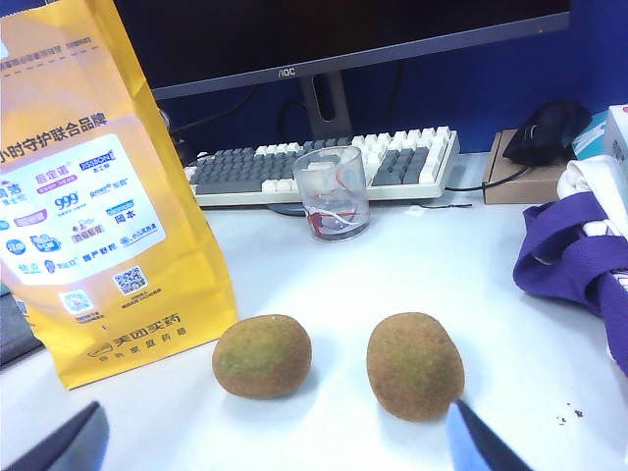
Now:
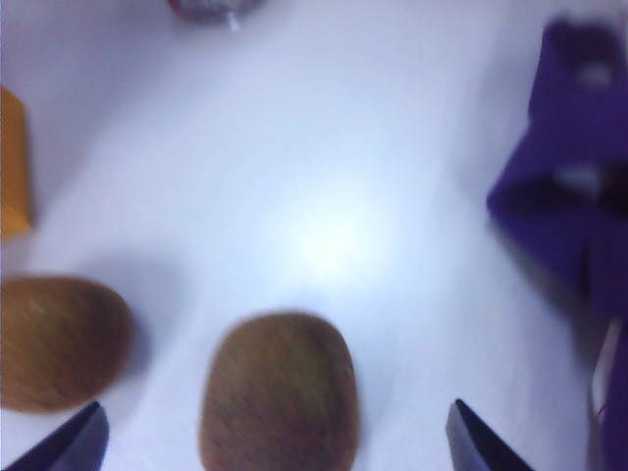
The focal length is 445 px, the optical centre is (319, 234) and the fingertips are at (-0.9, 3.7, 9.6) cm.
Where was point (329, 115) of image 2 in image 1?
[407, 256]
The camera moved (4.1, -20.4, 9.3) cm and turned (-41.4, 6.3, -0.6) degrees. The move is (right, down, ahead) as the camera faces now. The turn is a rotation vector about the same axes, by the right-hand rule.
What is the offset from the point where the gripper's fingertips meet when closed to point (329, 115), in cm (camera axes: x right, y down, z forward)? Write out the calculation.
In image 1: (407, 256)
Lens distortion: small
With the camera's turn undone = (407, 256) rotated by (41.4, -6.3, 0.6) degrees = (373, -117)
Parallax in y = -117 - 115 = -232 px
Pixels from centre = -117 - 234 = -351 px
Depth = (focal length * move down - pixels from centre * move ahead) / parallax = (445 * (-20.4) - (-351) * 9.3) / (-232) = (-9078 - (-3264.3)) / (-232) = -5813.7 / (-232) = 25.1 cm
Right of the camera = (x - centre x) * depth / focal length = (329 - 319) * 25.1 / 445 = 0.6 cm
Down from the camera = (y - centre y) * depth / focal length = (115 - 234) * 25.1 / 445 = -6.7 cm
From the fingertips = (right, down, depth) - fingertips = (0.6, -6.7, 25.1) - (-0.9, 3.7, 9.6) = (1.5, -10.4, 15.5) cm
Between the fingers? no
